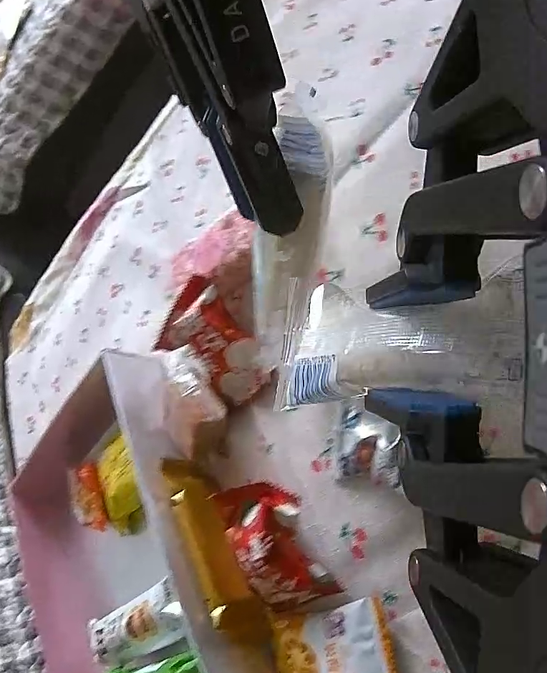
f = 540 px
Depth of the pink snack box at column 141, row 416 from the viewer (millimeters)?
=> 305 millimeters.
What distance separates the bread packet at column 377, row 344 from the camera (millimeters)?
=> 143 millimeters.
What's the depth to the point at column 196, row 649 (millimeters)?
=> 220 millimeters.
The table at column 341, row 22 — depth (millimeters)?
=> 291 millimeters.
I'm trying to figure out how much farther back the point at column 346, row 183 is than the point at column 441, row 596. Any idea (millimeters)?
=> 184 millimeters.
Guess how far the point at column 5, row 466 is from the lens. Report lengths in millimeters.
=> 475 millimeters.
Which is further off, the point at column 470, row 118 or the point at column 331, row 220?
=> The point at column 331, row 220.
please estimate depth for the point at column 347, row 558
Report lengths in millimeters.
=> 228 millimeters.
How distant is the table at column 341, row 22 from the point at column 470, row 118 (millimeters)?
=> 269 millimeters.
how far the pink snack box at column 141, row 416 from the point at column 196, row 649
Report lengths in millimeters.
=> 139 millimeters.
